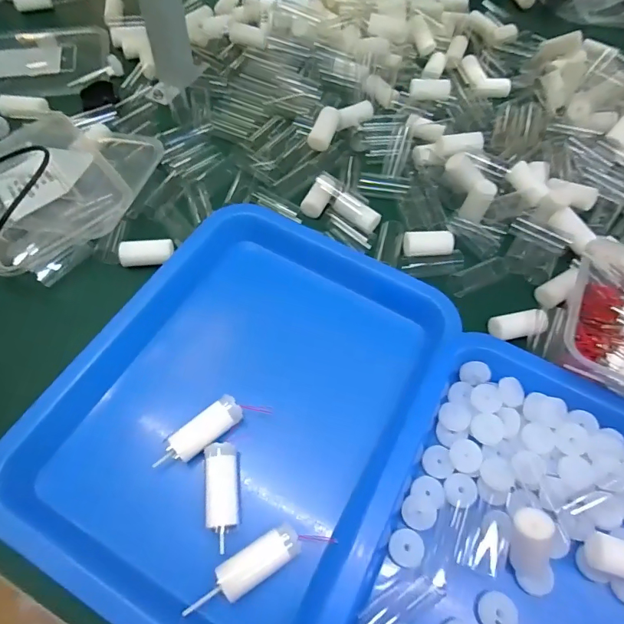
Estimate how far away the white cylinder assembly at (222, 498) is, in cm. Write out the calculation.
Edge pixels: (222, 443), (222, 555)
True size ~ 7.0 cm
Size in pixels = 555 - 443 = 112 px
Focal length ~ 430 px
Depth = focal length * true size / size in pixels = 430 * 7.0 / 112 = 26.9 cm
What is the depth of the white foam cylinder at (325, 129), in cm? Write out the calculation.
Edge pixels: (334, 108), (313, 150)
True size ~ 4.7 cm
Size in pixels = sqrt((334 - 313)**2 + (150 - 108)**2) = 47 px
Depth = focal length * true size / size in pixels = 430 * 4.7 / 47 = 43.0 cm
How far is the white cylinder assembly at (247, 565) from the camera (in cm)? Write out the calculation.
Edge pixels: (182, 616), (296, 533)
True size ~ 8.1 cm
Size in pixels = sqrt((296 - 182)**2 + (616 - 533)**2) = 141 px
Depth = focal length * true size / size in pixels = 430 * 8.1 / 141 = 24.7 cm
